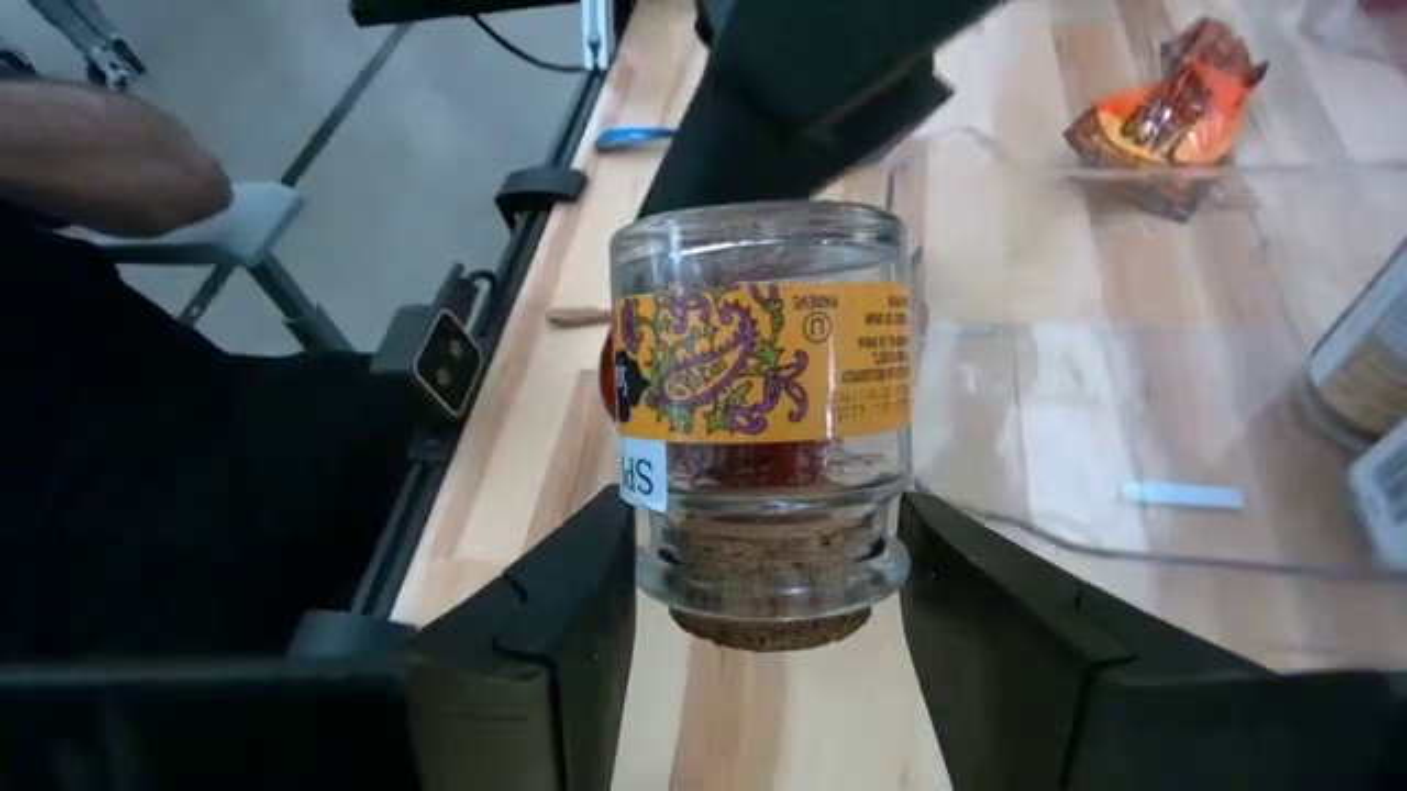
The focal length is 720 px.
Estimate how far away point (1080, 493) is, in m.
0.300
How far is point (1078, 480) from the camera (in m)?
0.303
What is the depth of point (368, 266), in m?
1.865
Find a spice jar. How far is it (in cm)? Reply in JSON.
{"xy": [759, 286], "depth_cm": 8.1}
